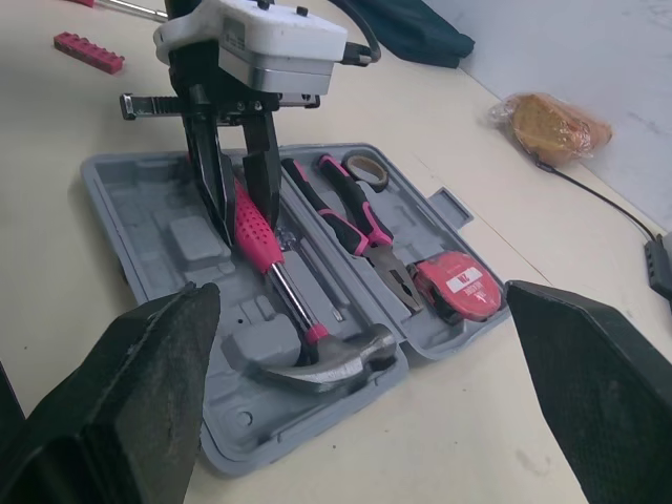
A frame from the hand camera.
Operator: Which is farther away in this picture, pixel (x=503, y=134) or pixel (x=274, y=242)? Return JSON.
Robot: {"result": "pixel (x=503, y=134)"}
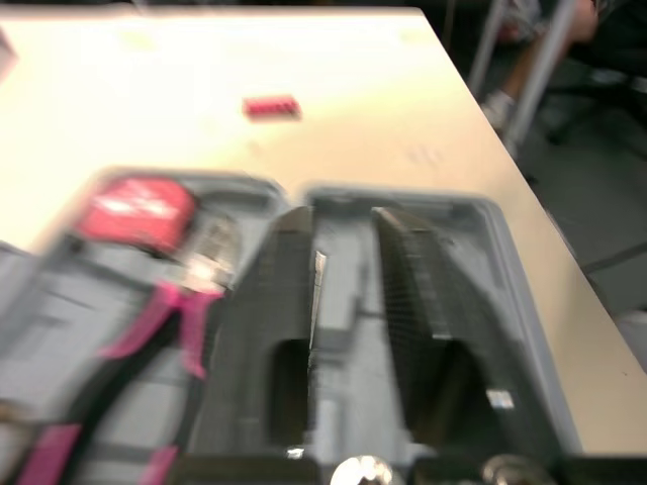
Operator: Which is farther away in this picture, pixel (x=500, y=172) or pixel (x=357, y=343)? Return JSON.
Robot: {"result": "pixel (x=500, y=172)"}
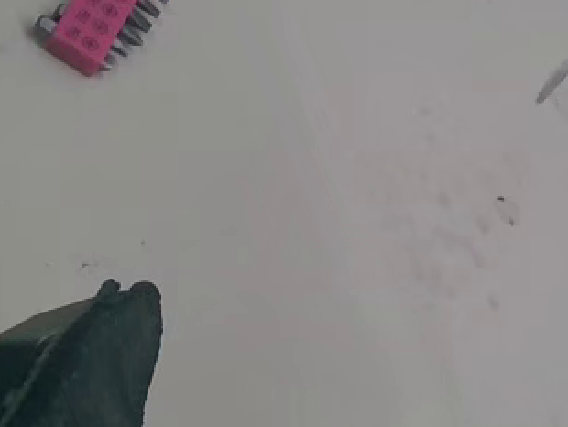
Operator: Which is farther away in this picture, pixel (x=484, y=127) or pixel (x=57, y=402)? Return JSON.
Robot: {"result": "pixel (x=484, y=127)"}
